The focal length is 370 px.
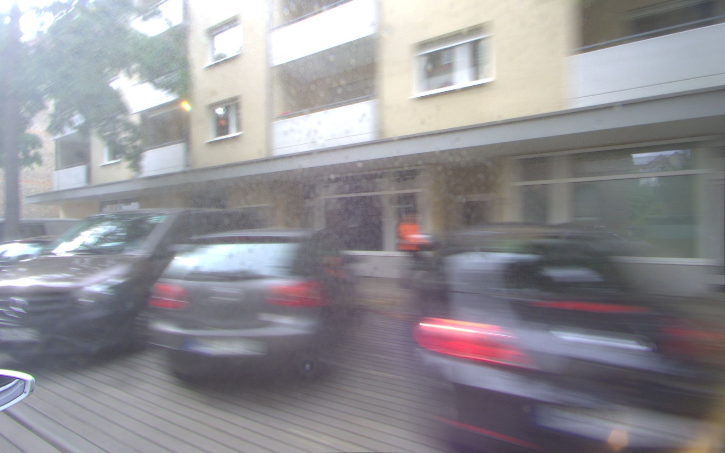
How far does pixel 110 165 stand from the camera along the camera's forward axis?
59.8ft

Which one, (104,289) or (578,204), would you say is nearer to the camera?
(104,289)

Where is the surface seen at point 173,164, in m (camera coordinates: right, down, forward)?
(-7.54, -2.65, 14.80)

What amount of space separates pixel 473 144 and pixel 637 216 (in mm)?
3514

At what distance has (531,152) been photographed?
8352mm

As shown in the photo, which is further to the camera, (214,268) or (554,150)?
(554,150)

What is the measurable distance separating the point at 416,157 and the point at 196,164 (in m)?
9.84

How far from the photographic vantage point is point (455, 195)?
1062 centimetres

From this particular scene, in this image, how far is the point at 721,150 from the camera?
7478 mm

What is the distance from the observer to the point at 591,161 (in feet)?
25.5

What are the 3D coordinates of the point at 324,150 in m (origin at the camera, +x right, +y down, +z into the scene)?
(-0.97, -2.05, 9.51)

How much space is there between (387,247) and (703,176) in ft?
21.9

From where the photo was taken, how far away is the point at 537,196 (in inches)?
328

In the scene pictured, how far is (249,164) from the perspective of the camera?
11.1 metres

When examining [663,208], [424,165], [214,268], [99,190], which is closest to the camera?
[214,268]

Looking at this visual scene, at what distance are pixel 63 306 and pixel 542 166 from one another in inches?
341

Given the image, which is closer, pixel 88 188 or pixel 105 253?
pixel 105 253

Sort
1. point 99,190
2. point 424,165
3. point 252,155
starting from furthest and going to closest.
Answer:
point 99,190, point 252,155, point 424,165

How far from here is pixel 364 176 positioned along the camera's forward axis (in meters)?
11.6

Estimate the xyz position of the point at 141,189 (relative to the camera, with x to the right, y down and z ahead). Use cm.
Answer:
(-881, -168, 1473)

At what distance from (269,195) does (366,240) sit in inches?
163

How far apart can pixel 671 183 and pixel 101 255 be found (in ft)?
31.4

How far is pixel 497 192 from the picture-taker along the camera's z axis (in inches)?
344
